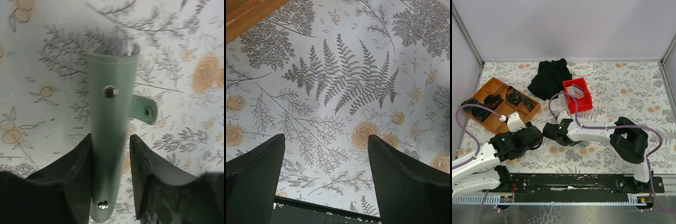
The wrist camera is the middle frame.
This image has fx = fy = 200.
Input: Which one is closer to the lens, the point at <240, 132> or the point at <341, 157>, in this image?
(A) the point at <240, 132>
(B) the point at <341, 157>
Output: A
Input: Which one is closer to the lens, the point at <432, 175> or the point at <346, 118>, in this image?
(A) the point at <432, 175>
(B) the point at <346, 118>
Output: A
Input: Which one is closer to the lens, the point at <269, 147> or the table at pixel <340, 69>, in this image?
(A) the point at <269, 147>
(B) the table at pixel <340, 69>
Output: A
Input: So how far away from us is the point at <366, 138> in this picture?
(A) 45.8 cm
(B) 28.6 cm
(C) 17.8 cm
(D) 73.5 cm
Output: B
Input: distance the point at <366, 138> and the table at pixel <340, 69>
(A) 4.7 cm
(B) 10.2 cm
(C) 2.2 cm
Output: B
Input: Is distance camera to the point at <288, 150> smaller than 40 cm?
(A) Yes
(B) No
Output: A
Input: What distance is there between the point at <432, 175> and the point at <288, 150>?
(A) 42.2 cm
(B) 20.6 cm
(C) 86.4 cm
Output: B
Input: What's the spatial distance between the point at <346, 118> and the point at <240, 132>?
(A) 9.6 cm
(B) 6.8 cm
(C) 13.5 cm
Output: C
